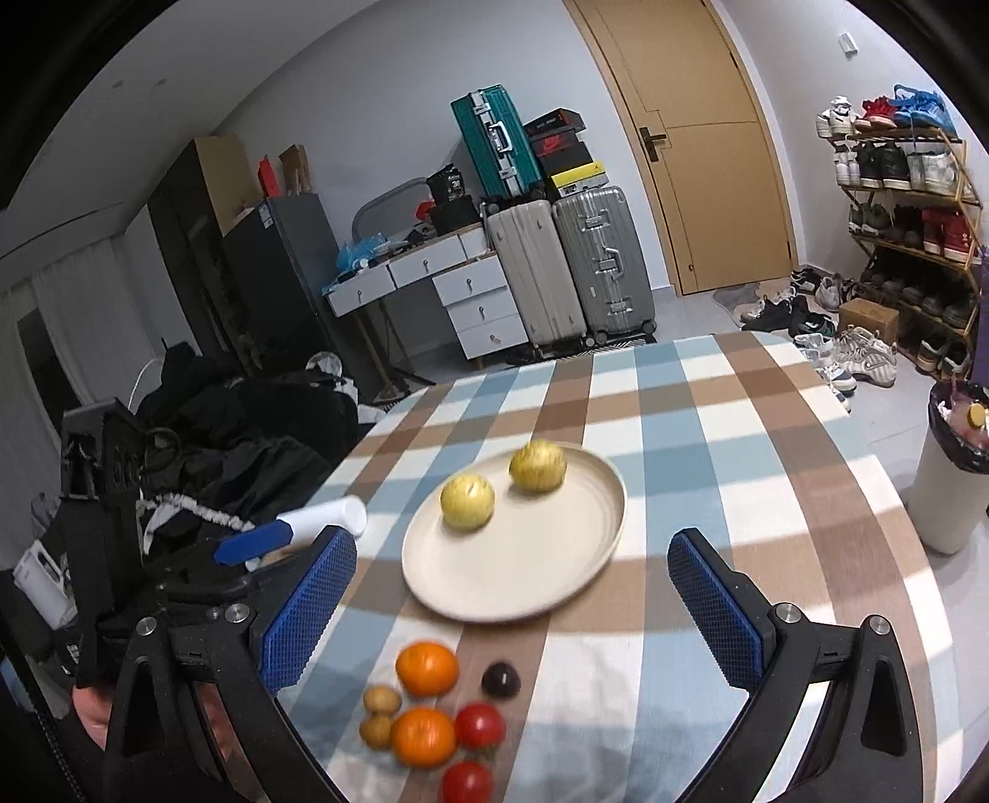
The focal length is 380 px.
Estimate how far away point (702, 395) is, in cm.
40.6
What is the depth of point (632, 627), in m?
0.215
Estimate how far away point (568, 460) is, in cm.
36.1
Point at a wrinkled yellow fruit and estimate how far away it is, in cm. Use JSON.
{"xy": [537, 467], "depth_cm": 33.1}
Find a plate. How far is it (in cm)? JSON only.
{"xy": [541, 547], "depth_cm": 30.1}
